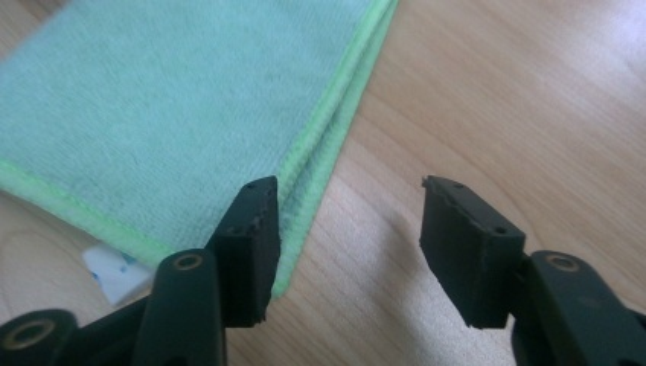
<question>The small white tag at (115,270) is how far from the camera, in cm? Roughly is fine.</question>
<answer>I'd estimate 11 cm.</answer>
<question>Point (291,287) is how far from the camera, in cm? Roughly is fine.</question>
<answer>I'd estimate 11 cm.</answer>
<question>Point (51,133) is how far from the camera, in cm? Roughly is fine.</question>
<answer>I'd estimate 10 cm.</answer>
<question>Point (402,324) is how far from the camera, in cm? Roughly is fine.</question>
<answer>I'd estimate 11 cm.</answer>
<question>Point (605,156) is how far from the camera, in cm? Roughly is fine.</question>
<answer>I'd estimate 13 cm.</answer>
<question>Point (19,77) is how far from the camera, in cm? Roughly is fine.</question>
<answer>I'd estimate 11 cm.</answer>
